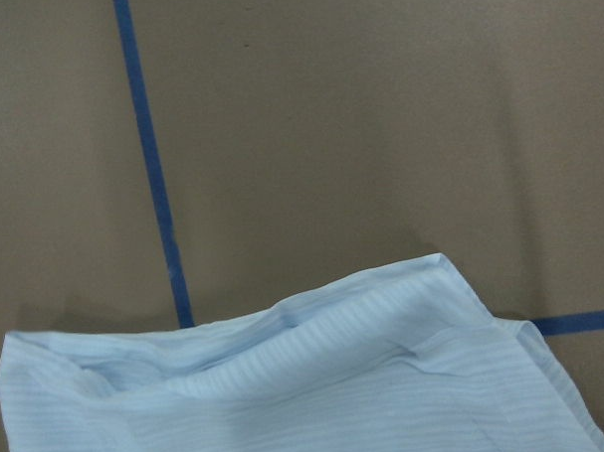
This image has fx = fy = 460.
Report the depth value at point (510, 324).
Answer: Roughly 0.241 m
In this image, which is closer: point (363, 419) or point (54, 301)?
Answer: Point (363, 419)
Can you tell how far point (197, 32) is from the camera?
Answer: Roughly 0.273 m
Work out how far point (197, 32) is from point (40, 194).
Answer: Roughly 0.149 m
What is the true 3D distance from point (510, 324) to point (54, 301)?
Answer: Roughly 0.278 m
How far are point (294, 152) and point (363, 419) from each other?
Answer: Roughly 0.156 m
